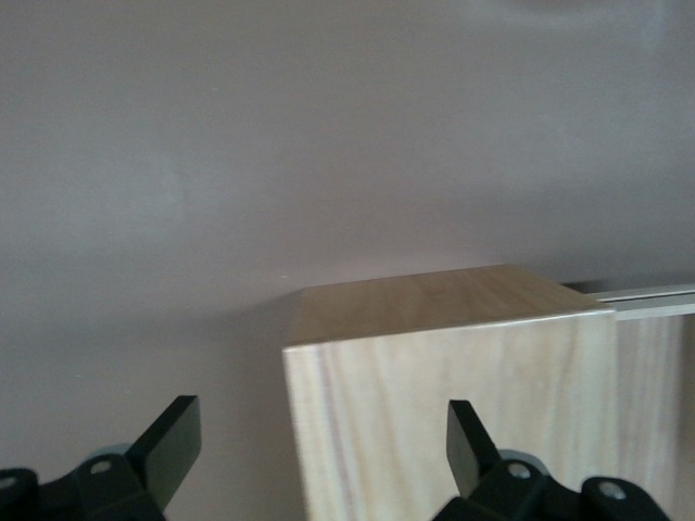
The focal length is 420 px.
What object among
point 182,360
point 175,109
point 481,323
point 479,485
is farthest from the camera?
point 182,360

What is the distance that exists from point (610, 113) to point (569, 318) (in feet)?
1.06

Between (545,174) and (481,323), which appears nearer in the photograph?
(481,323)

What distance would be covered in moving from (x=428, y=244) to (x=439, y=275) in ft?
0.13

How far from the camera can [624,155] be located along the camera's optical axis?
0.51 m

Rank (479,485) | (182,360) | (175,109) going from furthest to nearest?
(182,360)
(175,109)
(479,485)

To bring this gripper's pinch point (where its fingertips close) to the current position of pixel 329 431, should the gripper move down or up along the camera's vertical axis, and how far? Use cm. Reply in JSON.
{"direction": "down", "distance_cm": 7.0}

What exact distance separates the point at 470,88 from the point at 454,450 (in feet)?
1.51

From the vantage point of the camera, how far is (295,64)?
48.8cm

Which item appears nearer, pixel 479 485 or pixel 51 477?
pixel 479 485

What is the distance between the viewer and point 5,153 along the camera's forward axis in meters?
0.49

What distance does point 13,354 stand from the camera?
534 millimetres

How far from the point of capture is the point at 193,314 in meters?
0.53

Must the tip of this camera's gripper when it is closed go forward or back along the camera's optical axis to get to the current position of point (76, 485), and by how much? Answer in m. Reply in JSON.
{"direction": "back", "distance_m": 0.064}

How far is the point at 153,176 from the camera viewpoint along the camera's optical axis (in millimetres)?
504

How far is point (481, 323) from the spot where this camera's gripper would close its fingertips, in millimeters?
199

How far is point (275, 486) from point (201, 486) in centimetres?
10.0

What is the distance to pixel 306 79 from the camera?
0.49m

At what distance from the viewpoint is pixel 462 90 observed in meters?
0.50

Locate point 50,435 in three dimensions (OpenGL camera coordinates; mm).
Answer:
(-397, -226, -552)

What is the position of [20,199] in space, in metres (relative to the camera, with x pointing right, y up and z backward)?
(-0.400, 0.080, -0.504)

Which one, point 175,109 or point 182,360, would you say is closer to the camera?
point 175,109

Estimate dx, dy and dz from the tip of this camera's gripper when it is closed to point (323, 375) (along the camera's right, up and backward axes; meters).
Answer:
(-0.011, -0.023, -0.162)

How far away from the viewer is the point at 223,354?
54.0cm

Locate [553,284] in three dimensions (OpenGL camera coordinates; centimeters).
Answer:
(20.1, -2.0, -41.6)

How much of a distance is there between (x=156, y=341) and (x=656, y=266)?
2.132ft

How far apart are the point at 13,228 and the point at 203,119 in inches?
10.62
